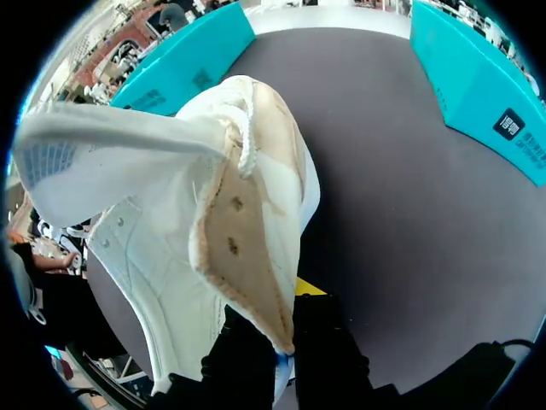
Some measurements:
Seen from the camera, the surface at 195,84 lies at a depth of 23.7 centimeters.
Seen from the camera, the surface at 390,222 lies at a depth of 15.9 centimeters.
Seen from the camera, the surface at 328,214 lies at a depth of 17.8 centimeters.
Seen from the camera, the surface at 206,68 lies at a depth of 23.9 centimeters.
Seen from the camera, the surface at 392,95 lies at a depth of 18.7 centimeters.
Seen from the camera, the surface at 426,284 lies at a depth of 13.2 centimeters.
From the lens, the surface at 417,190 is about 15.7 centimeters away.
